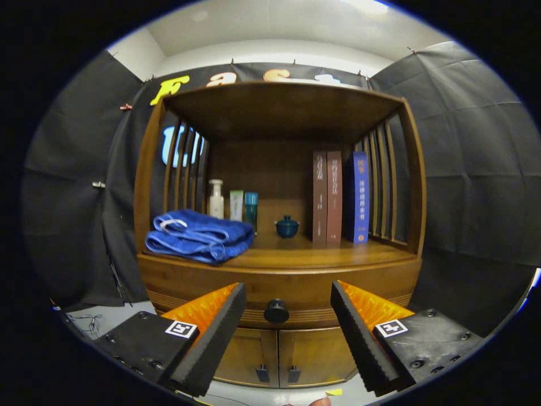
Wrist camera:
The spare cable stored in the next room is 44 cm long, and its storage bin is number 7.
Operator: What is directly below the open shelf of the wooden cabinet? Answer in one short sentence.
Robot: A wooden drawer with a round dark knob is directly below the open shelf.
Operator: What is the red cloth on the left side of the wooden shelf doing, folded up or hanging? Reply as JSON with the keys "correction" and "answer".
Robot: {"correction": "The cloth is blue, not red.", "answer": "It is lying folded in a loose pile."}
Operator: Judging from the image, how far is the drawer at pixel <279, 285> from the spot at pixel <319, 256>?
Robot: Taking depth into account, the drawer at pixel <279, 285> and the spot at pixel <319, 256> are 10.4 cm apart.
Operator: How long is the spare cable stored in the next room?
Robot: 44 cm
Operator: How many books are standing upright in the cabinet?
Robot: Three books
